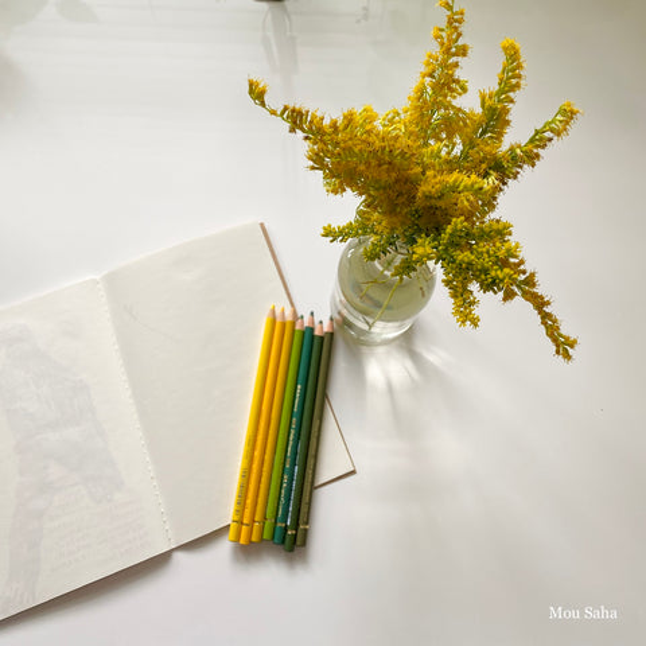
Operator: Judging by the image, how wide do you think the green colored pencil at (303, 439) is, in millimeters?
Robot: 6 millimeters.
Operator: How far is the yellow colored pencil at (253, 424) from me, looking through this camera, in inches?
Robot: 20.2 inches.
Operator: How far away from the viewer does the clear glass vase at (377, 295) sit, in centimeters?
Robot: 48.8 centimeters.
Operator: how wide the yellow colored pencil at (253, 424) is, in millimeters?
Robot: 6 millimeters.
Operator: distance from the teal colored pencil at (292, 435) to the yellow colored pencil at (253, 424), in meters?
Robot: 0.030 meters.
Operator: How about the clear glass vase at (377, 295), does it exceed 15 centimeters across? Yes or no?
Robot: No.
